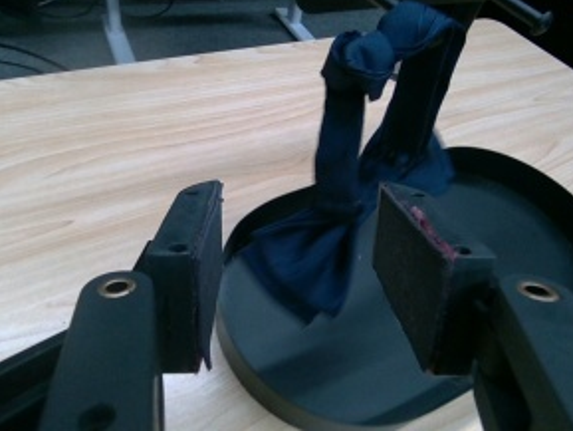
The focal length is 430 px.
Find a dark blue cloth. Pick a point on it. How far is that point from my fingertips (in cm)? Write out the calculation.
Where the fingertips would meet: at (294, 221), depth ≈ 11.4 cm
Dark blue cloth: at (300, 253), depth ≈ 18.9 cm
Ahead = object depth - fingertip depth = 18.9 - 11.4 = 7.5 cm
Right of the fingertips ≈ 0.9 cm
Down from the fingertips ≈ 1.9 cm
Straight-line distance = sqrt(ahead^2 + right^2 + down^2) = sqrt(7.5^2 + 0.9^2 + 1.9^2) = 7.8 cm
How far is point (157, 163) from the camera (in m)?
0.34
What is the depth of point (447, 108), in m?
0.45
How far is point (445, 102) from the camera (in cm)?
45.5
